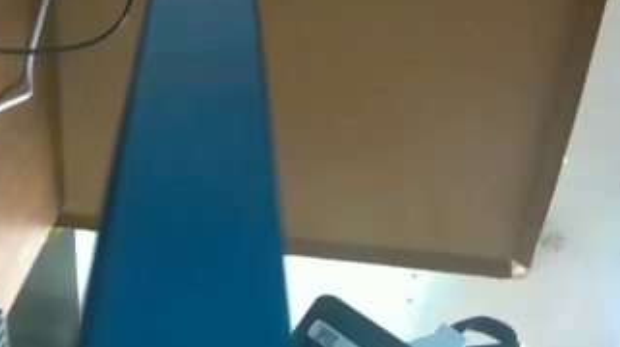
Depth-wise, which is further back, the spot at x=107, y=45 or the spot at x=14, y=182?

the spot at x=107, y=45

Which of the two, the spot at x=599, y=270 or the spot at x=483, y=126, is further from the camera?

the spot at x=599, y=270

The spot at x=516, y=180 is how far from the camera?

1.057 metres

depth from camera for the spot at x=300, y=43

0.928 metres

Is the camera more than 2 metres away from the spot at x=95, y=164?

no

